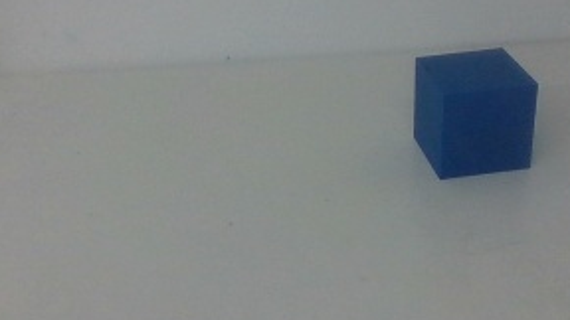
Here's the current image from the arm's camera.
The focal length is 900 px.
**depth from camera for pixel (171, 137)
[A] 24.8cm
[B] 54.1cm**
B

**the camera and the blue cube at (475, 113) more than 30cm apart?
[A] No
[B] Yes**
B

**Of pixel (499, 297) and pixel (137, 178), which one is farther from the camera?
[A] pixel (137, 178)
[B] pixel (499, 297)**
A

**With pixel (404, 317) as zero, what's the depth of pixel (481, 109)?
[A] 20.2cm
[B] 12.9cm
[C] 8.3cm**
C

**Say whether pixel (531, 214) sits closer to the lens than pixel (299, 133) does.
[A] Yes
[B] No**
A

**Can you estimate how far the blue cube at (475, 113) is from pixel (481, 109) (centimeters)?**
0.4cm

